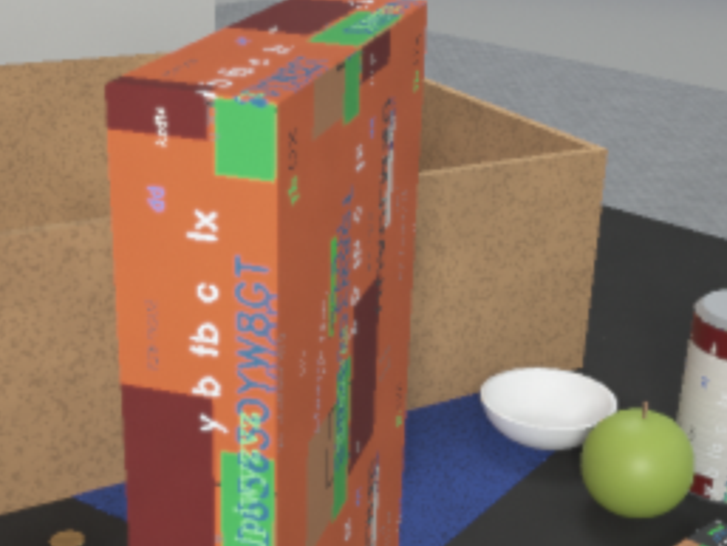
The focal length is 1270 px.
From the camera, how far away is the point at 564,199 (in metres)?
0.891

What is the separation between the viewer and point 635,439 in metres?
0.733

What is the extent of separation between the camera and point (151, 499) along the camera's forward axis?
1.368 feet

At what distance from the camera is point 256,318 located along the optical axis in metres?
0.382

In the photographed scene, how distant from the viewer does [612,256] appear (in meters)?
1.189

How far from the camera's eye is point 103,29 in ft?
5.058

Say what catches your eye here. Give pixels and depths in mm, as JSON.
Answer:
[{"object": "box", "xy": [261, 420], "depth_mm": 394}, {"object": "bowl", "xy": [547, 405], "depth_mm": 880}]

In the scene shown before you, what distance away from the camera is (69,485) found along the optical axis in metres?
0.761
